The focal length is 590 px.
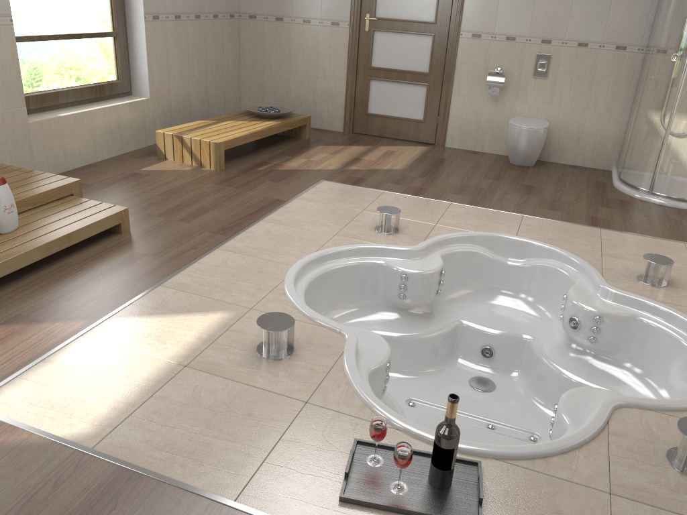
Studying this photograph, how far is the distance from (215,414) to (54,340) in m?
0.81

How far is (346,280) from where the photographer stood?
132 inches

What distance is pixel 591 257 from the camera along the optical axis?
11.4 ft

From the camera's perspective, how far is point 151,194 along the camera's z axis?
4005mm

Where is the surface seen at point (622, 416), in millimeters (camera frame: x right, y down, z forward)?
(995, 568, 2123)

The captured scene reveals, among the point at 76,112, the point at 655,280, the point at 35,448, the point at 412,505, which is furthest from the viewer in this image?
the point at 76,112

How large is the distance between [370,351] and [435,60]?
3.88 m

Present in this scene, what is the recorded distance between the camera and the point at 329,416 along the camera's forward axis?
2026mm

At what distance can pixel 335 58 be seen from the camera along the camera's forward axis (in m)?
5.91

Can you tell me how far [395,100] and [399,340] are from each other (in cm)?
327

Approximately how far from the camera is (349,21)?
18.8ft

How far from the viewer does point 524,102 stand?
17.8 feet

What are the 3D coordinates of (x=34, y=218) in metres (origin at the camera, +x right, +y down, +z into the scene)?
(-1.62, -0.21, 3.13)

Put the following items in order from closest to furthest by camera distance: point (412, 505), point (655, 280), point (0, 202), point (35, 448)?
point (412, 505) → point (35, 448) → point (0, 202) → point (655, 280)

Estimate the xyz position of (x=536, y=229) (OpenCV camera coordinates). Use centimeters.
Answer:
(124, -18, 384)

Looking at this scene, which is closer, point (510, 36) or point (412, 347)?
point (412, 347)

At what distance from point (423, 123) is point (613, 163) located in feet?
5.85

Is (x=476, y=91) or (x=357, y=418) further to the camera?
(x=476, y=91)

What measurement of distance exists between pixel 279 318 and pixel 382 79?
4.05 meters

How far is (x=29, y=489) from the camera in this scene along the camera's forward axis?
1662 millimetres

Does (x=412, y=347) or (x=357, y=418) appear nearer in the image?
(x=357, y=418)

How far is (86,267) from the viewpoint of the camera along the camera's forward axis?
2.95 m

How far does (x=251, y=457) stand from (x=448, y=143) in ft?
14.9
